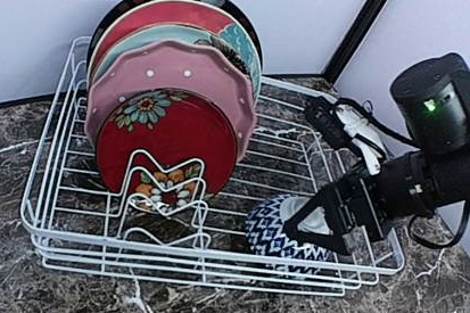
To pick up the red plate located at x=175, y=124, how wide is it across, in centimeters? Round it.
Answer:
Somewhere near 15 centimeters.
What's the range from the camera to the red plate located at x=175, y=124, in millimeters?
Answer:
Somewhere near 417 millimeters.
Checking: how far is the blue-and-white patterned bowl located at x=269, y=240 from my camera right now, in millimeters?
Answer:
439 millimeters, roughly.
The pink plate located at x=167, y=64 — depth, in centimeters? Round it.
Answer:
It's roughly 41 centimeters from the lens.
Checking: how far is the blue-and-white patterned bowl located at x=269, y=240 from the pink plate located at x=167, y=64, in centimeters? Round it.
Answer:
Close to 23 centimeters.
